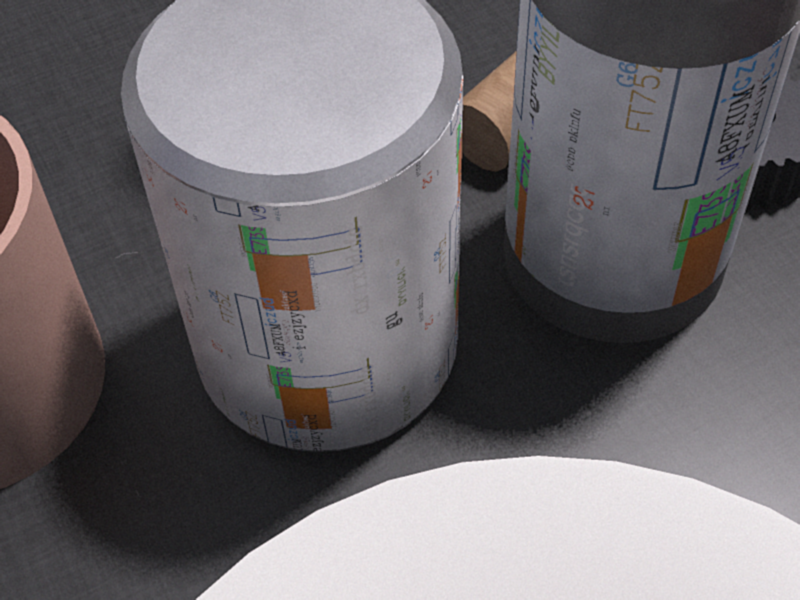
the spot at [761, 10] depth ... 260 millimeters
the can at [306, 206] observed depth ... 250 millimeters
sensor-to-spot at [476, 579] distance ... 301 millimeters
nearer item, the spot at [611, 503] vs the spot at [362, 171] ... the spot at [362, 171]
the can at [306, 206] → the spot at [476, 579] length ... 107 millimeters
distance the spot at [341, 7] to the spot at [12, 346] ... 112 millimeters
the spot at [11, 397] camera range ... 308 millimeters
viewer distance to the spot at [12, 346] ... 297 millimeters
